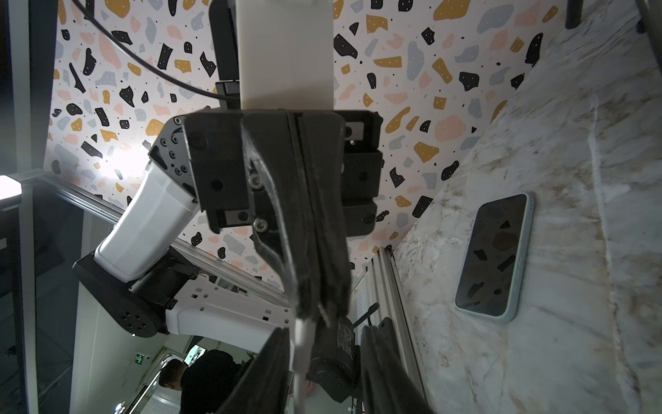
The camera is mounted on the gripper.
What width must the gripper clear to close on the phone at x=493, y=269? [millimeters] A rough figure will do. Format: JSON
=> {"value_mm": 70}
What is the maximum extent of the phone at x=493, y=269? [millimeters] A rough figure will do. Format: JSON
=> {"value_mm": 147}
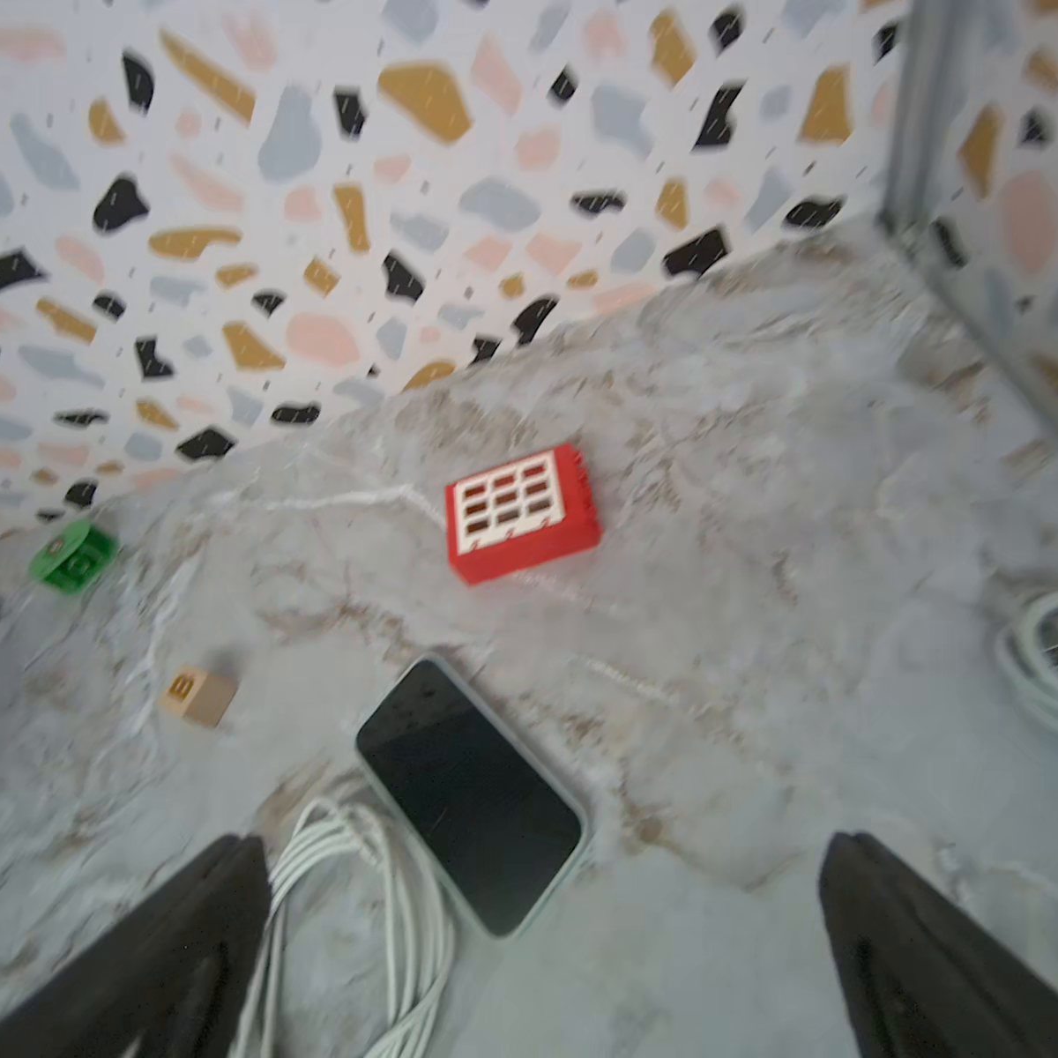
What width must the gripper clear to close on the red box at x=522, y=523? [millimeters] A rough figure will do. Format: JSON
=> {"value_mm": 70}
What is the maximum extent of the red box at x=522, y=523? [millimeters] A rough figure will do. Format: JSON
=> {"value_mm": 99}
